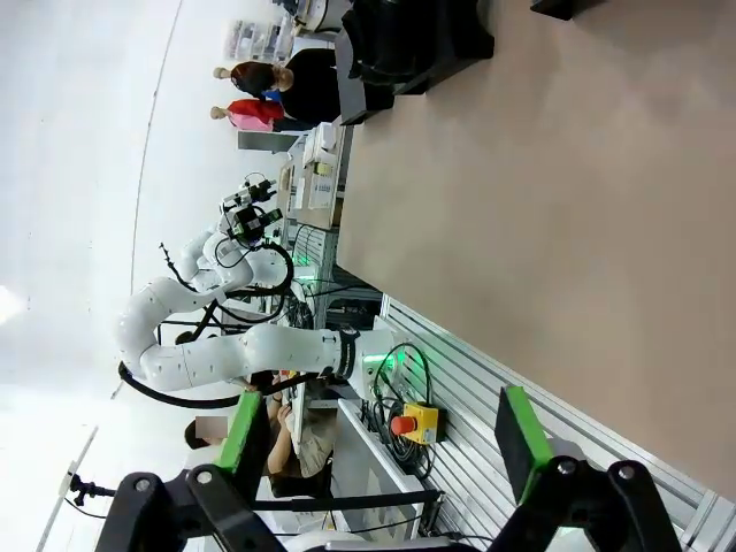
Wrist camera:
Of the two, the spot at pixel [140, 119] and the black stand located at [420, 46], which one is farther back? The spot at pixel [140, 119].
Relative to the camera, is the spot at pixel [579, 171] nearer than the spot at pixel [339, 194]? Yes.
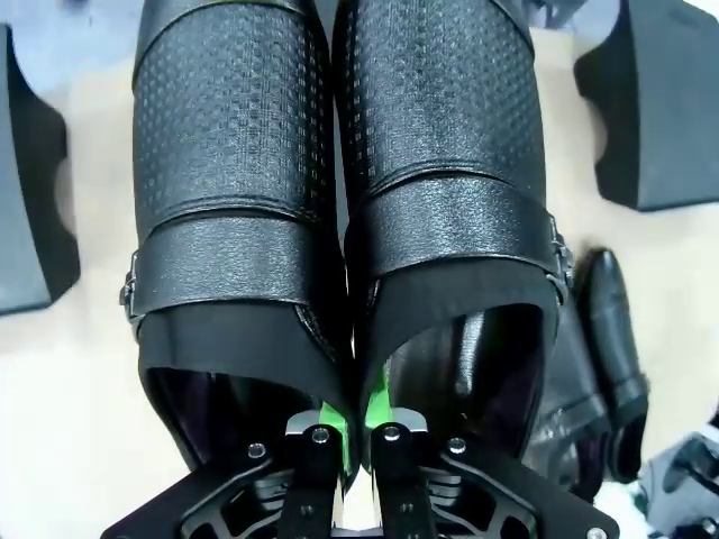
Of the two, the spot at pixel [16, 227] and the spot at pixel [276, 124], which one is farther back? The spot at pixel [16, 227].
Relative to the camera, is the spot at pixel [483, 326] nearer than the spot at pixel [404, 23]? No.
